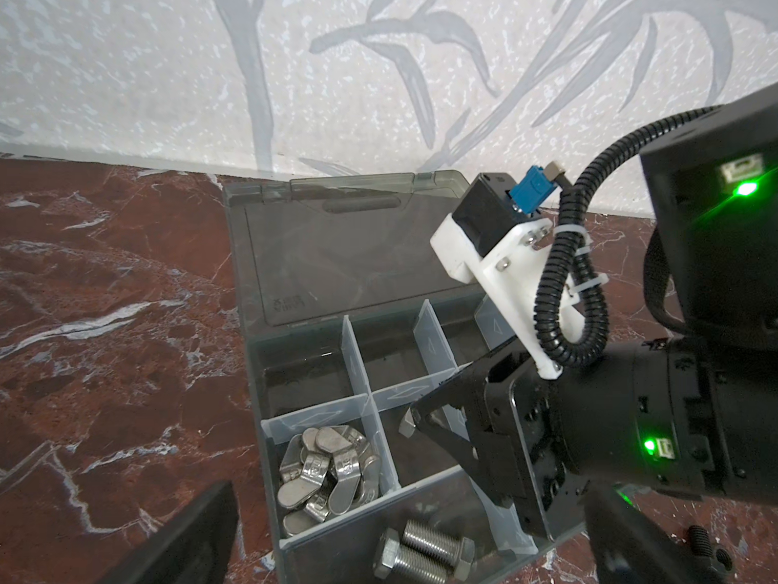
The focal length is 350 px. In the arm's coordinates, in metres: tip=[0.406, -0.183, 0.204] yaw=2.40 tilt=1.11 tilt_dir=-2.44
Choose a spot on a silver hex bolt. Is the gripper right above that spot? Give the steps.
Silver hex bolt: at (451, 549)
Spot straight below the gripper: (346, 550)
Error right in the picture ≈ 0.071 m
Error up in the picture ≈ -0.001 m
Picture right, in the arm's axes = (cos(yaw), sin(yaw)) = (cos(2.40), sin(2.40)) = (-0.737, 0.675)
Picture up, in the arm's axes = (-sin(yaw), cos(yaw)) = (-0.675, -0.737)
Move = error right × picture right + error up × picture up = 0.071 × (-0.737, 0.675) + (-0.001) × (-0.675, -0.737) = (-0.052, 0.049) m
Target = tip + move = (0.406, -0.183) + (-0.052, 0.049) = (0.354, -0.134) m
Length of the move = √((-0.052)² + 0.049²) = 0.071 m
Lined up (within 0.02 m)? 0.071 ≥ 0.02, so no
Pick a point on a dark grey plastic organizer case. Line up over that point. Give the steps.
Dark grey plastic organizer case: at (359, 321)
Spot straight below the gripper: (346, 550)
Error right in the picture ≈ -0.008 m (measured in the arm's xy plane; from this camera angle, the point appears right of the landing spot)
Error up in the picture ≈ 0.148 m
Picture right, in the arm's axes = (cos(yaw), sin(yaw)) = (cos(2.40), sin(2.40)) = (-0.737, 0.675)
Picture up, in the arm's axes = (-sin(yaw), cos(yaw)) = (-0.675, -0.737)
Move = error right × picture right + error up × picture up = -0.008 × (-0.737, 0.675) + 0.148 × (-0.675, -0.737) = (-0.094, -0.114) m
Target = tip + move = (0.406, -0.183) + (-0.094, -0.114) = (0.312, -0.297) m
Length of the move = √((-0.094)² + (-0.114)²) = 0.148 m
Lined up before moving (within 0.02 m)? 0.148 ≥ 0.02, so no
